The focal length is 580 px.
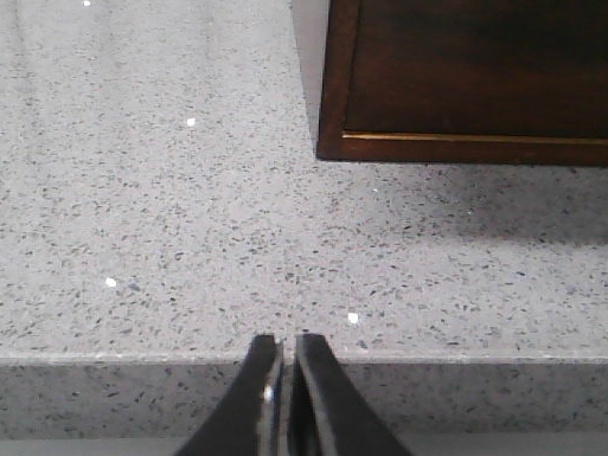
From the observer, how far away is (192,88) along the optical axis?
34.6 centimetres

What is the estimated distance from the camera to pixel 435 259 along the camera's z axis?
0.229 metres

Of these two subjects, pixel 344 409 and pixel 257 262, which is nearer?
pixel 344 409

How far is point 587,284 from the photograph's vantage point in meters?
0.222

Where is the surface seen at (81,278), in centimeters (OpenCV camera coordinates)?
(-8.0, 1.8, 20.9)

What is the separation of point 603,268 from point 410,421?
98 millimetres

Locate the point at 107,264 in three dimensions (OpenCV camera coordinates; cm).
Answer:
(-7.3, 1.4, 21.5)

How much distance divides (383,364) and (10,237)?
5.84 inches

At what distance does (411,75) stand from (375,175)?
49mm

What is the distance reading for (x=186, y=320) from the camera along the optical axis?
7.74 inches

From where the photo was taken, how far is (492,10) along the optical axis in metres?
0.242

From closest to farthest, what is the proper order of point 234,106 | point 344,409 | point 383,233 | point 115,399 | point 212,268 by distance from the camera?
point 344,409 < point 115,399 < point 212,268 < point 383,233 < point 234,106

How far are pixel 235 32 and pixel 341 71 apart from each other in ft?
0.663

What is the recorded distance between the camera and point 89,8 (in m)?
0.458

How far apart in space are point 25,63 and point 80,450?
0.262 metres

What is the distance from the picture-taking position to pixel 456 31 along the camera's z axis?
24.7cm

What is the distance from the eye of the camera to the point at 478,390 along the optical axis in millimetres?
198

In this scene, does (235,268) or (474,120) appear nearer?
(235,268)

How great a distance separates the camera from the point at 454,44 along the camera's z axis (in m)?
0.251

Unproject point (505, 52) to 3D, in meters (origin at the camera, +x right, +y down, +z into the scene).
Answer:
(0.087, -0.076, 0.253)

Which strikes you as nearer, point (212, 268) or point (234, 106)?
point (212, 268)

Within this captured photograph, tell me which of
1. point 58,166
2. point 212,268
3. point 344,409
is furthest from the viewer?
point 58,166

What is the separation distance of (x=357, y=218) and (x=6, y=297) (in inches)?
5.37
